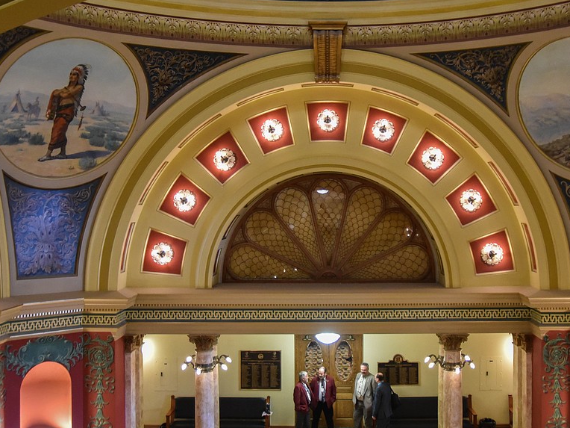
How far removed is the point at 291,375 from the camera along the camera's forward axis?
1890 centimetres

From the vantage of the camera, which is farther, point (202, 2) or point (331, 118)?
point (331, 118)

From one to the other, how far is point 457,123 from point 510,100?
1.03 metres

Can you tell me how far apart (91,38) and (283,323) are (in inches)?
253

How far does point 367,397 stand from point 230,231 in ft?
15.9

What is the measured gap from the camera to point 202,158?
14.3 metres

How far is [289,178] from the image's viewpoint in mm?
14923

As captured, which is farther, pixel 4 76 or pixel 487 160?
pixel 487 160

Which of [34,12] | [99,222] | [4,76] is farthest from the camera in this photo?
[99,222]

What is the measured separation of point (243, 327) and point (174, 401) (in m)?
5.78

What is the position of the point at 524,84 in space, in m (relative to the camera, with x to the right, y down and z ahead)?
(4.10, -2.23, 11.85)

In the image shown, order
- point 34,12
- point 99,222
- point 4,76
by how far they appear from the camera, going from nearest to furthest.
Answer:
point 34,12
point 4,76
point 99,222

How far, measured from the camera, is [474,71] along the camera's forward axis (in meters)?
12.2

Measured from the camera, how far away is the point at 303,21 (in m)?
12.0

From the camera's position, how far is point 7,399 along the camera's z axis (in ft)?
40.5

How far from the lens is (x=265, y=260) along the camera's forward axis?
15.7 metres

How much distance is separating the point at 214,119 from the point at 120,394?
5.55 m

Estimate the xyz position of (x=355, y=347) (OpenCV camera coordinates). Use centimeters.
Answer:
(188, 356, 1872)

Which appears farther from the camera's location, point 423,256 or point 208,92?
point 423,256

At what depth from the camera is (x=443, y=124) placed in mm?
13612

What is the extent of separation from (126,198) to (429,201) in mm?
6005

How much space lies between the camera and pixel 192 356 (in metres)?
14.5

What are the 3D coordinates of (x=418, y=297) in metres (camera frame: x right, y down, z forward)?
(2.63, 1.64, 13.73)
